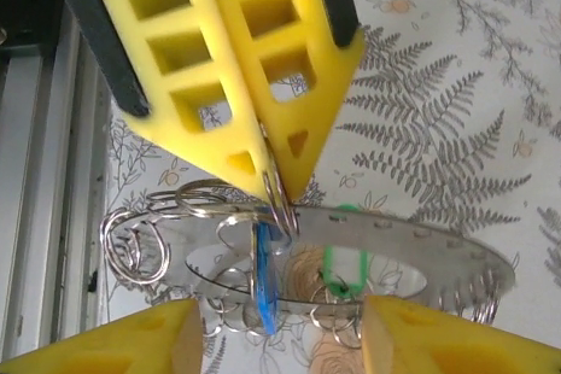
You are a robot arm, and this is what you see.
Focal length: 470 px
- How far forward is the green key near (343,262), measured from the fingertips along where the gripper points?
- Roughly 123 mm.
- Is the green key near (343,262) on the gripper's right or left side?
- Right.
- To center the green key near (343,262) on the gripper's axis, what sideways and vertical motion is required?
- 34 mm right, 87 mm down.
